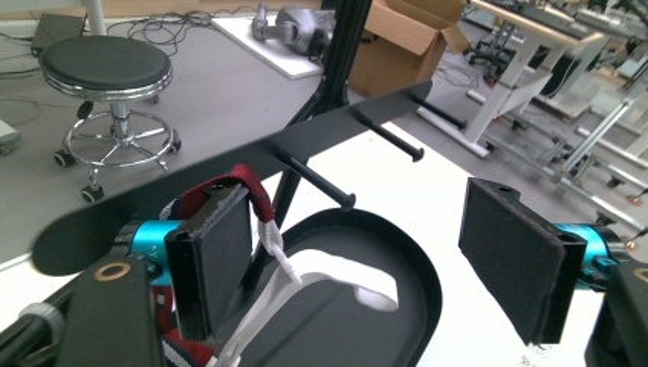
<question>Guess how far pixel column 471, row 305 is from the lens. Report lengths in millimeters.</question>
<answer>338mm.</answer>
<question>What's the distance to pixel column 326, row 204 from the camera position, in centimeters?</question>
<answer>41.7cm.</answer>
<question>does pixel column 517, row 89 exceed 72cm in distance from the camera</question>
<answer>Yes.</answer>
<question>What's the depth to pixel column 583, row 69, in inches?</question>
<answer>108.2in.</answer>
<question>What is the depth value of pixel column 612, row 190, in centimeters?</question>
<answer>196.8cm.</answer>
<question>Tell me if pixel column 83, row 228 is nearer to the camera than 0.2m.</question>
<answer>Yes.</answer>
